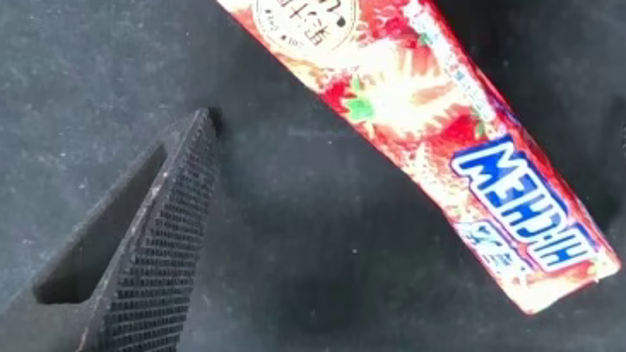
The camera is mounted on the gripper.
In this picture, how far from the camera is the candy stick at <413, 79>, in cm? Answer in a sentence.
=> The camera sees the candy stick at <413, 79> at a depth of 10.4 cm.
Give me the range from the camera to the point at <317, 287>. Use cm. Answer in a sentence.
=> Measured from the camera, the point at <317, 287> is 16.1 cm away.
Tell me if the point at <430, 123> is nearer to the camera than 30 cm. Answer yes or no.
=> yes
Tell me the distance from the camera to the point at <163, 43>. Use cm. Answer in a sentence.
=> The camera sees the point at <163, 43> at a depth of 11.8 cm.
Could you tell me how far apart the point at <430, 123> and the point at <587, 222> really are, in cm? Answer in a sentence.
=> Taking depth into account, the point at <430, 123> and the point at <587, 222> are 5.0 cm apart.
Tell me which of the point at <168, 346> and the point at <616, 142> is more distant from the lens. Answer in a sentence.
=> For the point at <168, 346> versus the point at <616, 142>, the deeper object is the point at <616, 142>.
